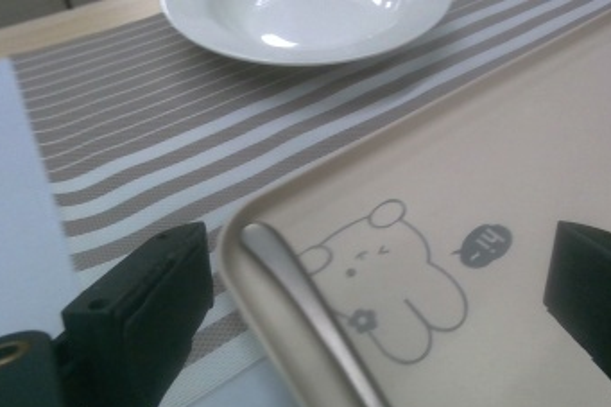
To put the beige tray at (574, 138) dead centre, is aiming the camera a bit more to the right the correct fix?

yes

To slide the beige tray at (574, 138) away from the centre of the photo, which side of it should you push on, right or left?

left

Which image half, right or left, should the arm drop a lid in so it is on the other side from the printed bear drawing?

left

